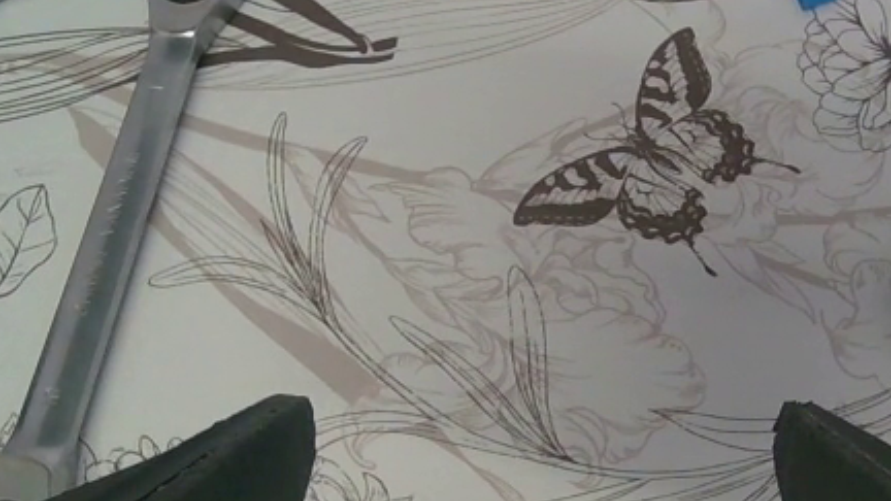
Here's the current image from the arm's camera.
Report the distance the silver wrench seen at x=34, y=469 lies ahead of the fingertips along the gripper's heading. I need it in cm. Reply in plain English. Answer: Depth-wise, along the approach, the silver wrench seen at x=34, y=469 lies in front of the fingers by 3.6 centimetres.
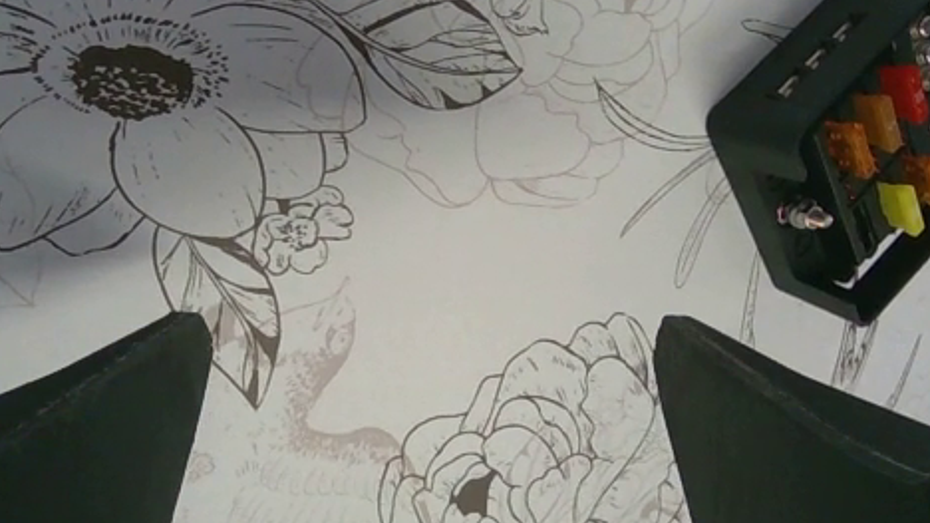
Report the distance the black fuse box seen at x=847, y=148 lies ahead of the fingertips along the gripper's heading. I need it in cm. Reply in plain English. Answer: Depth-wise, along the approach, the black fuse box seen at x=847, y=148 lies in front of the fingers by 7.9 centimetres.
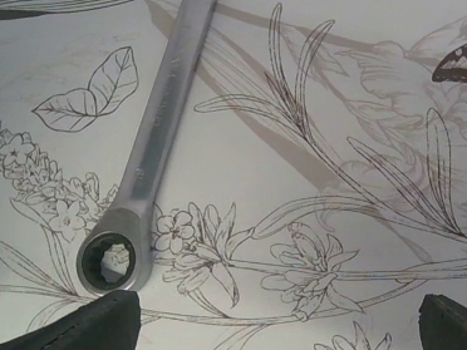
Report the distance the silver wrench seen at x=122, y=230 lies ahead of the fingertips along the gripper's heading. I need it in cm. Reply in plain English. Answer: Depth-wise, along the approach, the silver wrench seen at x=122, y=230 lies in front of the fingers by 7.8 centimetres.
